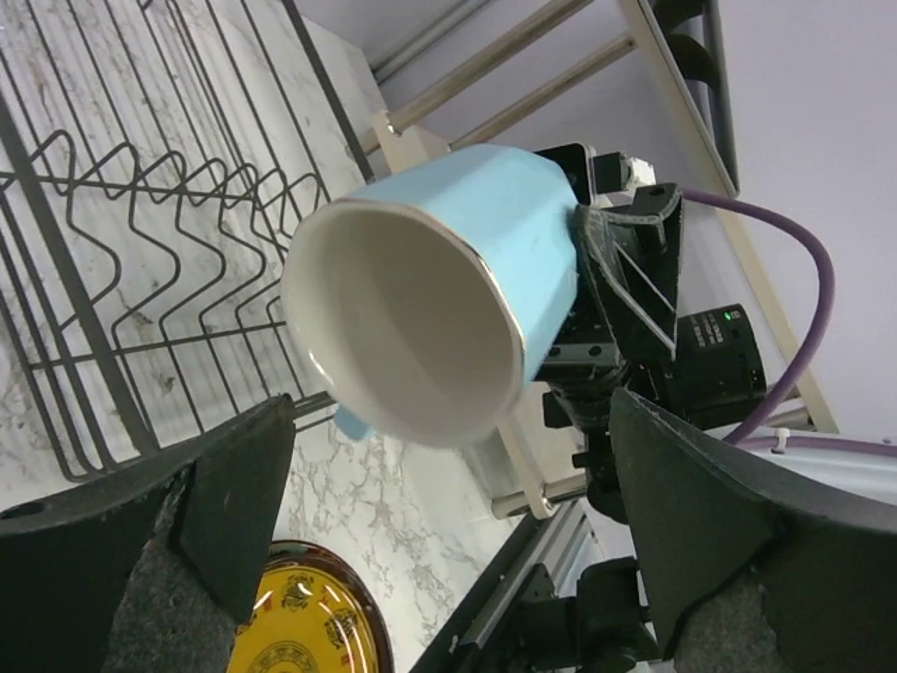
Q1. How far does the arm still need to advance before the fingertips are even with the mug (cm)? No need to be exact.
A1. 5 cm

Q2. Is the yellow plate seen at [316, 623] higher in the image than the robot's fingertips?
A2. no

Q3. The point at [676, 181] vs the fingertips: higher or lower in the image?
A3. higher

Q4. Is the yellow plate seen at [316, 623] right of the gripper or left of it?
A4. left

